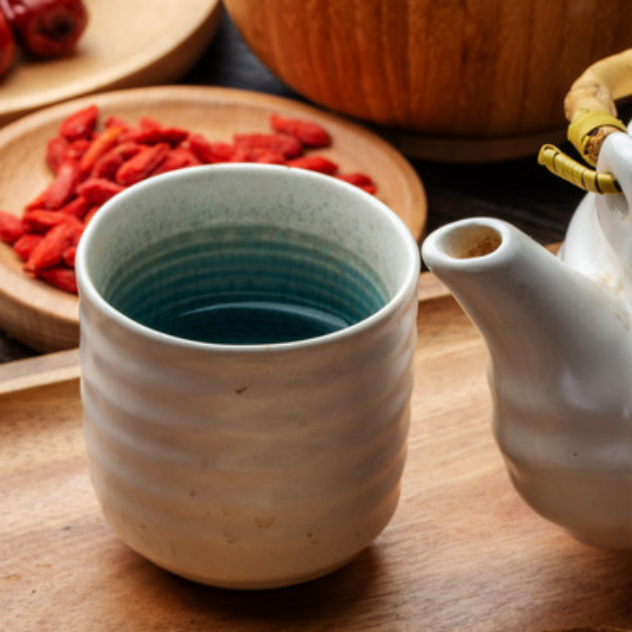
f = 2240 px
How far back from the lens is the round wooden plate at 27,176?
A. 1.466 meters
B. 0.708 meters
B
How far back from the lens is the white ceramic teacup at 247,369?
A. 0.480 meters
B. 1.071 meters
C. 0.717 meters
A
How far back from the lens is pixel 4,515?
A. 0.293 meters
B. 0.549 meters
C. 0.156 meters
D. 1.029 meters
B
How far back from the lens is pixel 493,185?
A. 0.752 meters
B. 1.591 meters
A
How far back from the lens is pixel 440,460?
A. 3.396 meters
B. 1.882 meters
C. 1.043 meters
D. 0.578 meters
D
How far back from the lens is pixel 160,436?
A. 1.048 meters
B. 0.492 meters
B
